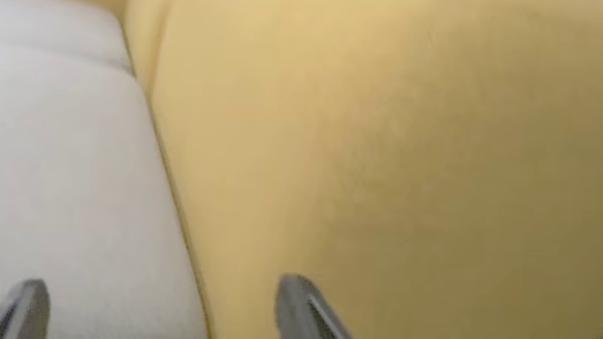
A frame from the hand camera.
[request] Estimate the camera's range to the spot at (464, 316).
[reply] Looks like 48.3cm.
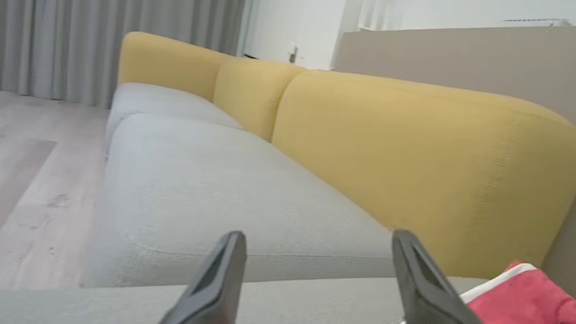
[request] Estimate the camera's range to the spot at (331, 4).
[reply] Looks like 199.0cm.
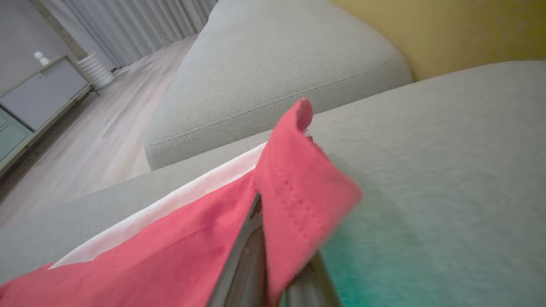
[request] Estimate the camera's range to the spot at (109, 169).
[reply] Looks like 112.6cm.
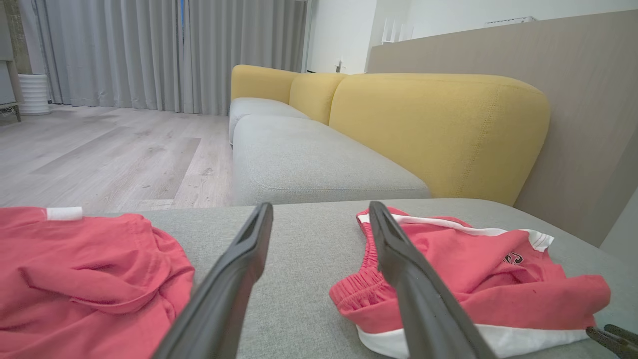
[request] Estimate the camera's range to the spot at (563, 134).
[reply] Looks like 72.1cm.
